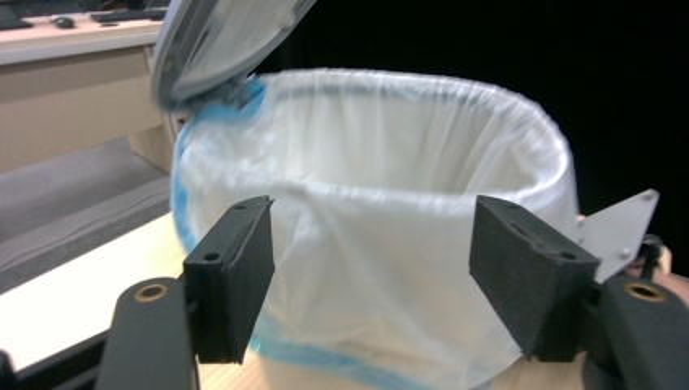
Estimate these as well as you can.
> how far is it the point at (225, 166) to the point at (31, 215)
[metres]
2.154 m.
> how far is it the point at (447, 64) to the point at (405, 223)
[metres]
1.267 m.
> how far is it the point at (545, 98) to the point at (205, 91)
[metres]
1.201 m.
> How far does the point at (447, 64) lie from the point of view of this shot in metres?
1.265 m.
